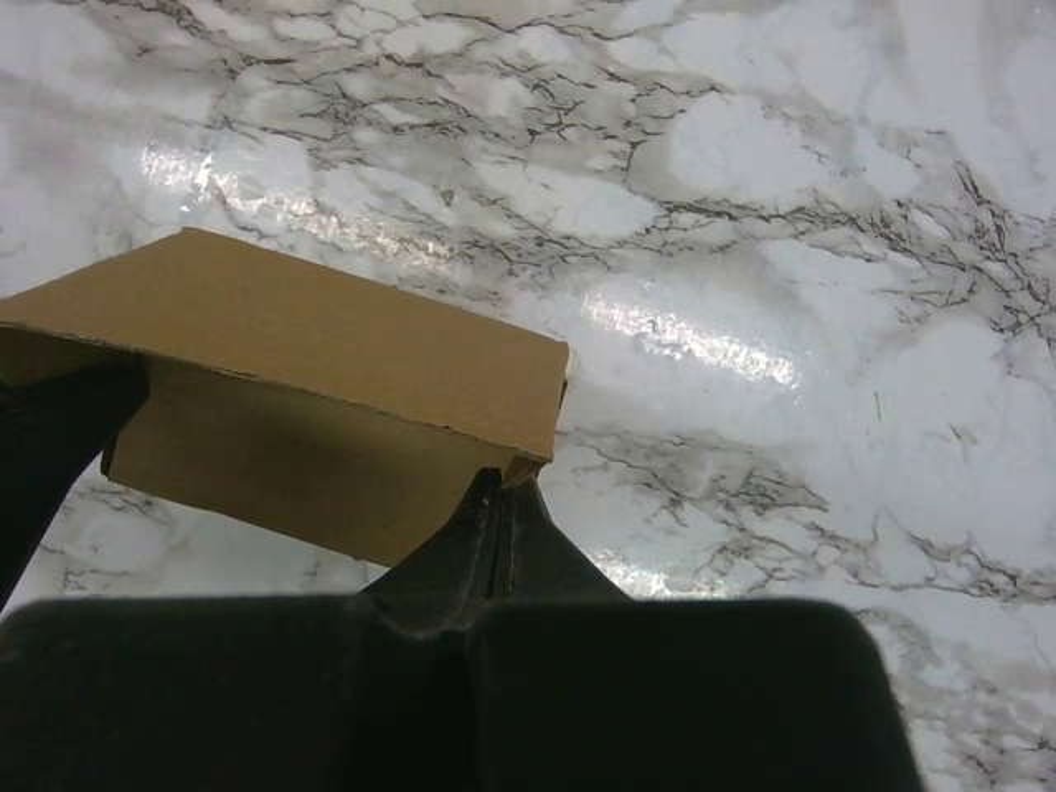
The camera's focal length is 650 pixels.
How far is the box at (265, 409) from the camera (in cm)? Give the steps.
True span ~ 6.9 cm
Edge pixels: (233, 515), (311, 265)
Apparent span = sqrt((311 - 233)**2 + (515 - 265)**2) = 262 px
Distance = focal length * true span / apparent span = 650 * 6.9 / 262 = 17.1 cm
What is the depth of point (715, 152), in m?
0.266
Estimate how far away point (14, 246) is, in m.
0.260
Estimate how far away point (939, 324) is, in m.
0.275
